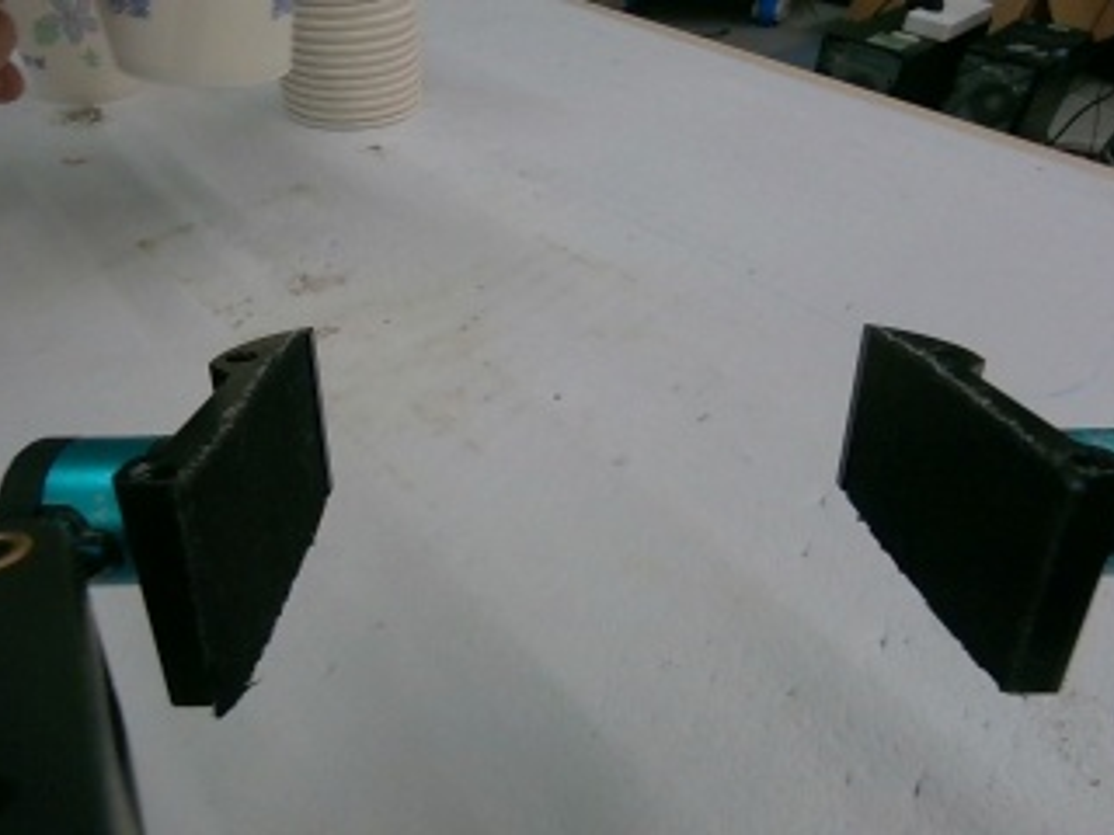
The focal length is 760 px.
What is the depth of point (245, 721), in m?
0.158
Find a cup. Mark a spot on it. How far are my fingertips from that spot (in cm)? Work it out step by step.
Where the fingertips would meet: pixel (584, 460), depth: about 11.2 cm
Cup: pixel (186, 43), depth: about 21.3 cm
Ahead = object depth - fingertip depth = 21.3 - 11.2 = 10.1 cm
Right of the fingertips: about -10.5 cm
Down from the fingertips: about -11.2 cm
Straight-line distance = sqrt(ahead^2 + right^2 + down^2) = sqrt(10.1^2 + (-10.5)^2 + (-11.2)^2) = 18.4 cm
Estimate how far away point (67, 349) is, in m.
0.246
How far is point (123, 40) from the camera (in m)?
0.215
